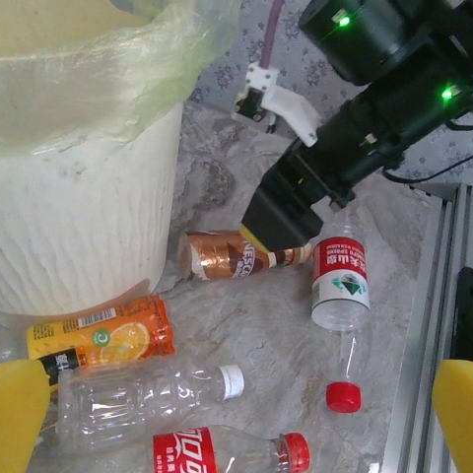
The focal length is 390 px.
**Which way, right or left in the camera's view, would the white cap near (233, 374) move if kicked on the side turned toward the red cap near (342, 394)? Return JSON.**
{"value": "left"}

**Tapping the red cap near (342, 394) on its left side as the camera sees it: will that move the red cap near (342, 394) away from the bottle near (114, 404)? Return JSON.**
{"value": "yes"}

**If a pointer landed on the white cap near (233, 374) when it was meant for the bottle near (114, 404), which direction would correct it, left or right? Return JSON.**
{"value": "left"}

